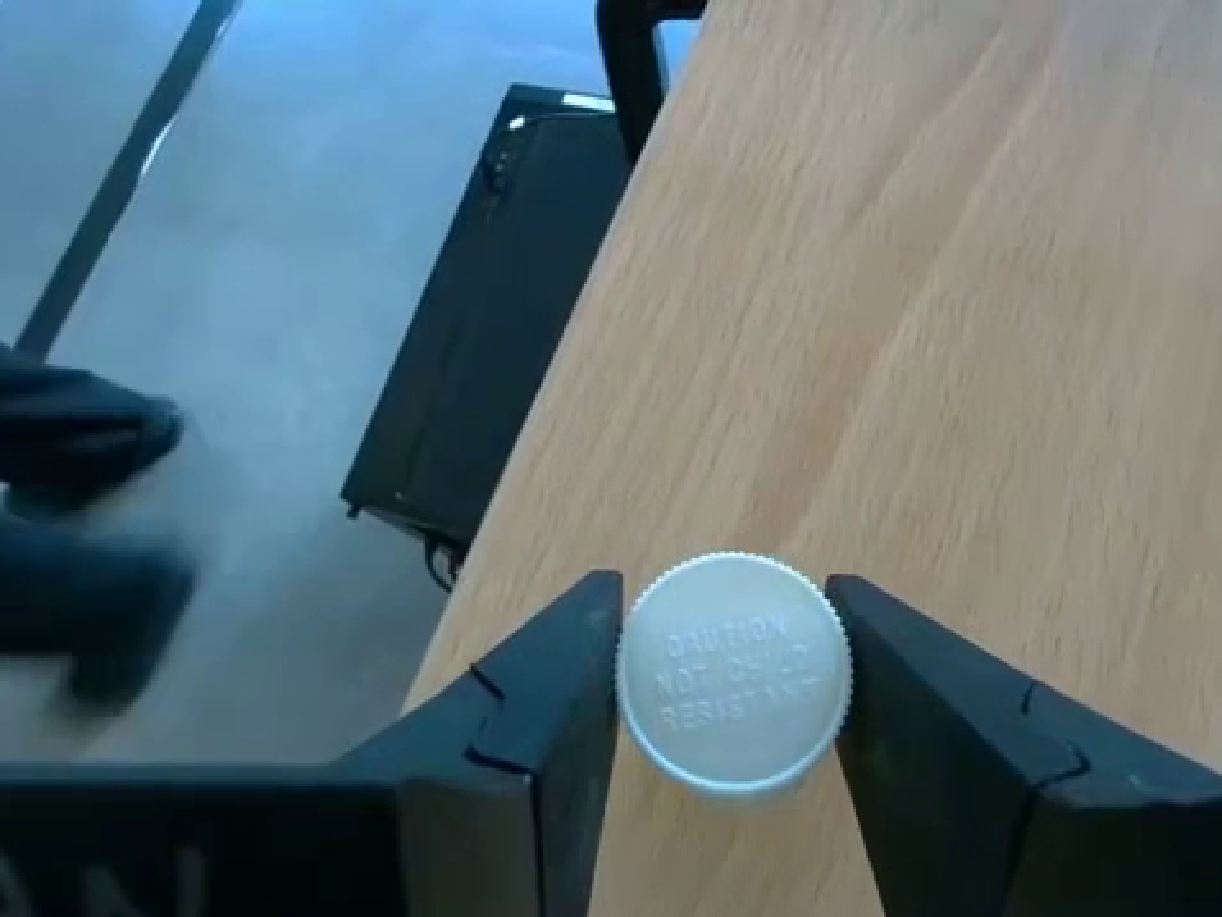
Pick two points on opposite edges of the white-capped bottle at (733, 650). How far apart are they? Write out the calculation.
Real span ≈ 2.6 cm
Edge pixels: (733, 551), (733, 795)
Span in the image = 795 - 551 = 244 px
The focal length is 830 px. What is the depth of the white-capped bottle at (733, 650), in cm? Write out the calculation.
Distance = focal length × real span / span in the image = 830 × 2.6 / 244 = 8.8 cm
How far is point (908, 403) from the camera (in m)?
0.167
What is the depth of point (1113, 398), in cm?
16.3
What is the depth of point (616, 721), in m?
0.091
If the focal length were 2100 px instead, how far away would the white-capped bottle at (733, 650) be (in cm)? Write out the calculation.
Distance = focal length × real span / span in the image = 2100 × 2.6 / 244 = 22.4 cm
